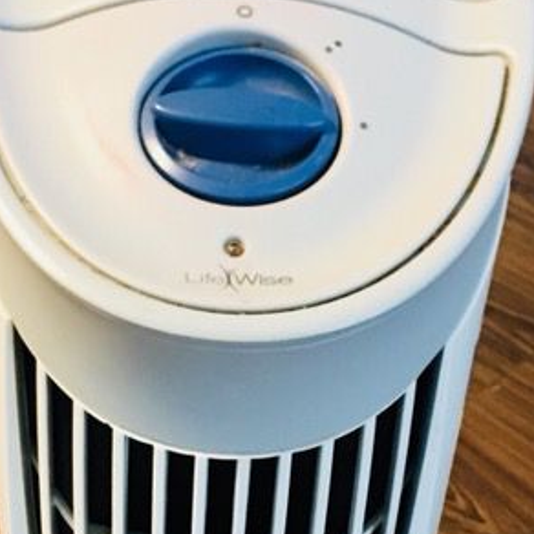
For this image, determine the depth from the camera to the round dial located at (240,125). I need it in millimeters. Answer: About 610mm.
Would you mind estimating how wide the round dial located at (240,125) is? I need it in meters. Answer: About 0.055m.
